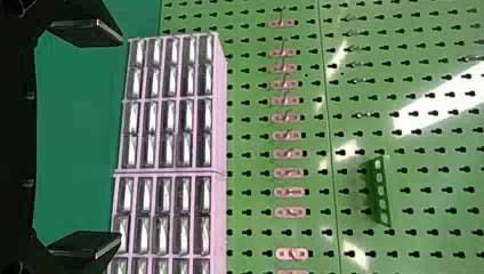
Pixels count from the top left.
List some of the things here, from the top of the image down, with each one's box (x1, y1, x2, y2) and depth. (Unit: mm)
green pegboard: [162, 0, 484, 274], 674 mm
metal hook: [348, 78, 374, 84], 683 mm
green metal bracket: [366, 155, 392, 227], 587 mm

